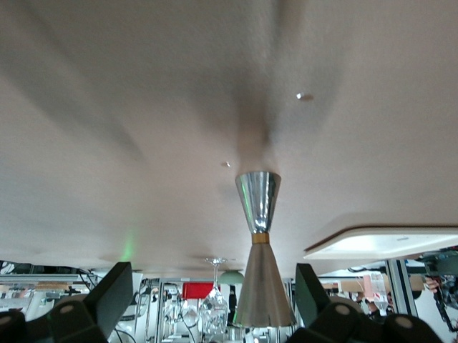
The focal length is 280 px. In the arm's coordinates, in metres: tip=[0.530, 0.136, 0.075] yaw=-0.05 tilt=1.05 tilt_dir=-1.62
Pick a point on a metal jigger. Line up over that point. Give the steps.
Metal jigger: at (262, 307)
Going straight down, the gripper lands at: (214, 153)
Gap right in the picture ≈ 0.032 m
Gap up in the picture ≈ -0.031 m
Picture right, in the arm's axes = (cos(yaw), sin(yaw)) = (cos(-0.05), sin(-0.05)) = (0.999, -0.050)
Picture up, in the arm's axes = (-sin(yaw), cos(yaw)) = (0.050, 0.999)
Move = gap right · picture right + gap up · picture up = 0.032 · (0.999, -0.050) + (-0.031) · (0.050, 0.999) = (0.030, -0.033) m
New position = tip + move = (0.530, 0.136) + (0.030, -0.033) = (0.560, 0.103) m
Length of the move = √(0.030² + (-0.033)²) = 0.045 m
Lined up to begin with (within 0.02 m)? 0.045 ≥ 0.02, so no
